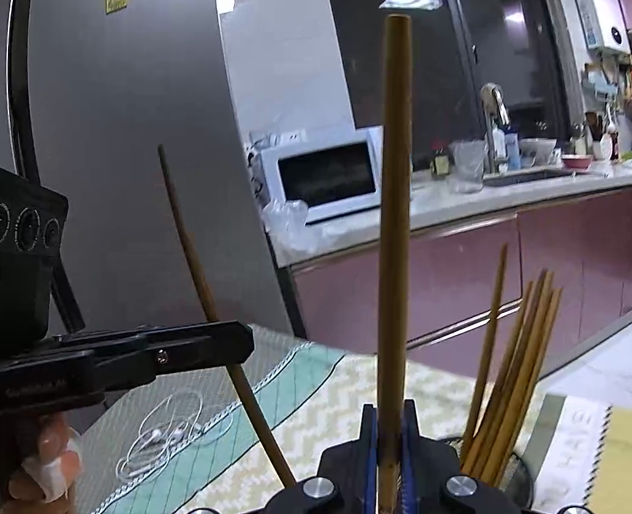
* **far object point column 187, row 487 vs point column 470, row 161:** point column 470, row 161
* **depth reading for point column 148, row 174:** 0.726 meters
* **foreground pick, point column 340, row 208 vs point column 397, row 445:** point column 397, row 445
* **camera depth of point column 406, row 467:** 0.082 meters
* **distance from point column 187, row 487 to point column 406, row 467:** 0.378 meters
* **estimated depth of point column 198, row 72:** 0.709 meters
